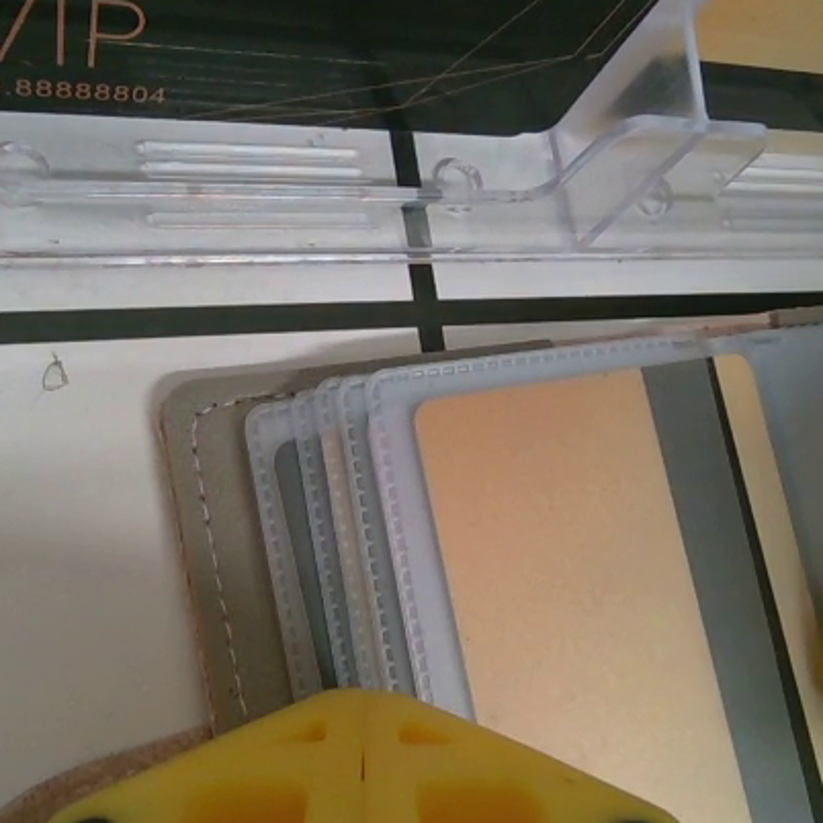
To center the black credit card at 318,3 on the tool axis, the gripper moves 1 cm left and 8 cm up.
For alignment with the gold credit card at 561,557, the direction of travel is right.
